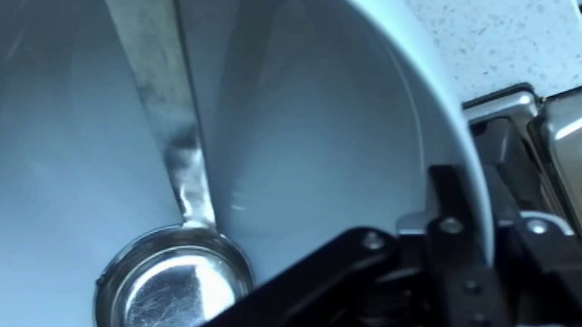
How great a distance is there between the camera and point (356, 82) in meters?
0.184

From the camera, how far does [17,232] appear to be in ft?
0.707

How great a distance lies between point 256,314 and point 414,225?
0.051 m

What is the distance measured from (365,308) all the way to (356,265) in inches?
0.74

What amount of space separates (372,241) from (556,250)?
3.8cm

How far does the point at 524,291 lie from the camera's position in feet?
0.350

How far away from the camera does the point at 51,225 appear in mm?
222

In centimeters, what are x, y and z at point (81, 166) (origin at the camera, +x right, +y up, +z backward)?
(-7.8, -0.1, -22.2)

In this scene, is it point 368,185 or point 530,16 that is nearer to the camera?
point 368,185

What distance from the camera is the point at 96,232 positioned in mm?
229

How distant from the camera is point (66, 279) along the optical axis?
22.5 cm

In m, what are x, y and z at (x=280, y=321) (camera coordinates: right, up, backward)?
(-0.002, -0.027, -0.096)

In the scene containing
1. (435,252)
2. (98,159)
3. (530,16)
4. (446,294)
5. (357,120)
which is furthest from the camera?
(530,16)

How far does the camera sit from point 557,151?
0.295 m

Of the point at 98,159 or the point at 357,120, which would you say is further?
the point at 98,159

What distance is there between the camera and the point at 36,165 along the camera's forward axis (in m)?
0.215

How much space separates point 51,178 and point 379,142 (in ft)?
0.401
